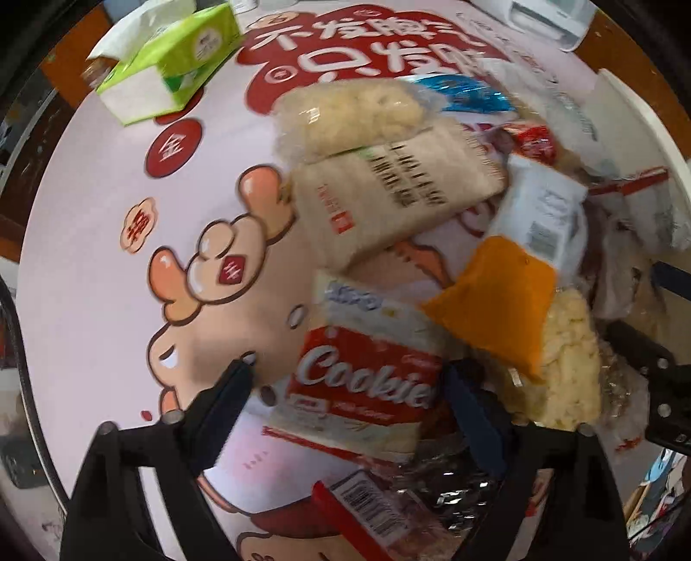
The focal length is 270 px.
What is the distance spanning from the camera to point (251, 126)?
141 millimetres

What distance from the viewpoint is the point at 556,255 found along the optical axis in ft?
0.259

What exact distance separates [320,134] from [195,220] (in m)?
0.082

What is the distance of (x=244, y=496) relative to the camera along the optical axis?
0.096 m

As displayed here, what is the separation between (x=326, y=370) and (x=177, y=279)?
0.092m

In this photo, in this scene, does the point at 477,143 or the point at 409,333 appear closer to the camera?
the point at 409,333

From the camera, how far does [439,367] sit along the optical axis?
0.095m

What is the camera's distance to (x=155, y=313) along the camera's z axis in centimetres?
11.6

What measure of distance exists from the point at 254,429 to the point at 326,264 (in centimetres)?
8.1

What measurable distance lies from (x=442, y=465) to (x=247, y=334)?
0.345ft

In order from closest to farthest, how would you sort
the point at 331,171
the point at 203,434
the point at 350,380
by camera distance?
the point at 203,434 < the point at 350,380 < the point at 331,171

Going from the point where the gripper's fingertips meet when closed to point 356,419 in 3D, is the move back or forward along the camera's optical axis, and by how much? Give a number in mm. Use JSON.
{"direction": "back", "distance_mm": 39}

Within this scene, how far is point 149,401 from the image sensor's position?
0.106 meters

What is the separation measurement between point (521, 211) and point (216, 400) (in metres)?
0.136

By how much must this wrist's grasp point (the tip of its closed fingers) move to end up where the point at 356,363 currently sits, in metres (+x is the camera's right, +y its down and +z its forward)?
(0.005, -0.009, -0.038)

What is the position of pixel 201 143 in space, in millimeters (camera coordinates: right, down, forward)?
(-95, -101, 140)

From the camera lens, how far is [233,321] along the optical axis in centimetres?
11.5

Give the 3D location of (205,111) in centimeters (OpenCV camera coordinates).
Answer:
(-10.6, -13.9, 14.8)

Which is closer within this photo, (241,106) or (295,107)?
(295,107)

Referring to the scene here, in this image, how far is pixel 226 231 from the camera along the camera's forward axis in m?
0.124

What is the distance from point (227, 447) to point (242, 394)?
37mm

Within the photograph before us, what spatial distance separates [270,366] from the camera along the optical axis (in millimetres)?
111

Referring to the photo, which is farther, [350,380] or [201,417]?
[350,380]

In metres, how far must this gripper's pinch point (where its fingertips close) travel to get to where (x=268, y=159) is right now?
0.119

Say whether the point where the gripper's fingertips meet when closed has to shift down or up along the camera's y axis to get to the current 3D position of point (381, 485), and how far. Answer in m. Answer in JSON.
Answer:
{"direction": "down", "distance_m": 0.051}

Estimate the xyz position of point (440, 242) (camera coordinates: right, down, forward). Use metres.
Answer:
(0.047, -0.024, 0.121)

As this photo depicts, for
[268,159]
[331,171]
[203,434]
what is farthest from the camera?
[268,159]
